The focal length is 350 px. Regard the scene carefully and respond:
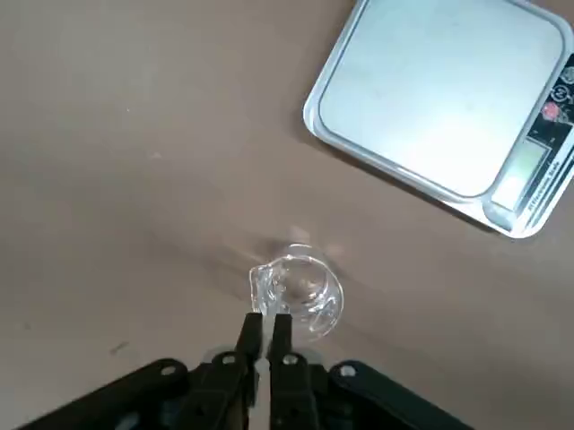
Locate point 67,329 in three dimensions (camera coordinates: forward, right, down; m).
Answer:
(0.309, -0.198, 0.098)

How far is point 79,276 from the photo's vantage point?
0.305 m

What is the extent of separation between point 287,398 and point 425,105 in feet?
0.744

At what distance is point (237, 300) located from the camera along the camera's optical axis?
0.299 m

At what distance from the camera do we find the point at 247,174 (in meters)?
0.291

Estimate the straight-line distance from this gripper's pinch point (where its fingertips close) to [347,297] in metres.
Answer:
0.151

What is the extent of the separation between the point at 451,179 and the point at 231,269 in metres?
0.187

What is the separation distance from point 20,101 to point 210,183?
0.587ft

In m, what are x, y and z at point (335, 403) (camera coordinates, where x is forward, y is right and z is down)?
(0.100, 0.014, 0.053)

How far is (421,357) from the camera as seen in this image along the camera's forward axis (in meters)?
0.295

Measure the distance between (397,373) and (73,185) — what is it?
1.061 feet

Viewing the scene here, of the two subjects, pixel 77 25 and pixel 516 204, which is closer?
pixel 516 204

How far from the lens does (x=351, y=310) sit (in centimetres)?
29.5

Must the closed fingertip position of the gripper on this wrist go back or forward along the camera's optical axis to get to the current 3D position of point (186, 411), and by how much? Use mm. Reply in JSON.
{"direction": "back", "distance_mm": 77}

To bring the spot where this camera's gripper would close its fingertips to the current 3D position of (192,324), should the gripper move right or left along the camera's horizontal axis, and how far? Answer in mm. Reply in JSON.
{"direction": "left", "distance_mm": 76}

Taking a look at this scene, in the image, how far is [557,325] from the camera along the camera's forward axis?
0.940 ft

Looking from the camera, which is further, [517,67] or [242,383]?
[517,67]

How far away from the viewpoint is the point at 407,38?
0.244 meters

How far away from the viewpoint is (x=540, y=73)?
24.0 centimetres

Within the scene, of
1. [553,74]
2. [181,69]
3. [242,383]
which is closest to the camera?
[242,383]

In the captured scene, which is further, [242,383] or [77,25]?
[77,25]

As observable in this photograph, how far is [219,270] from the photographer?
29.8 centimetres

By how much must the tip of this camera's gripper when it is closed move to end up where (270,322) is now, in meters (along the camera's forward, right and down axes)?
(0.024, -0.001, 0.003)

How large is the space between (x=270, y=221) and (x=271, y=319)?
0.113 metres

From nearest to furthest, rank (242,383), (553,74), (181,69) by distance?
(242,383) < (553,74) < (181,69)

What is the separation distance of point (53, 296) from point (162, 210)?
128mm

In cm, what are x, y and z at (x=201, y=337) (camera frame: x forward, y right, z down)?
(30.3, -7.6, 10.3)
